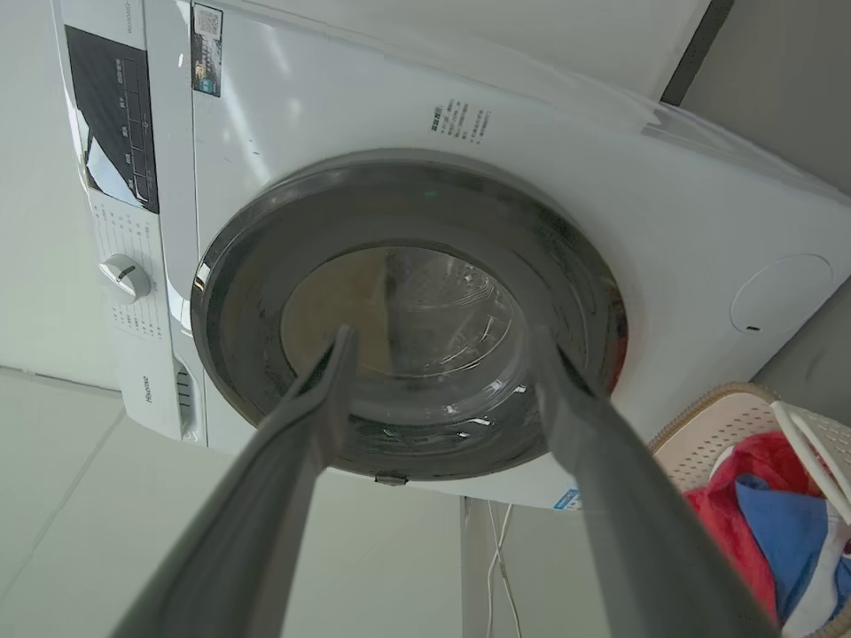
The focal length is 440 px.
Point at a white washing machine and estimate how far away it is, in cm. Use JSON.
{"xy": [426, 191], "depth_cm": 36.3}
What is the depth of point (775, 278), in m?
0.468
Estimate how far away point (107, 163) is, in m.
0.421
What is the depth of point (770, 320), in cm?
50.2
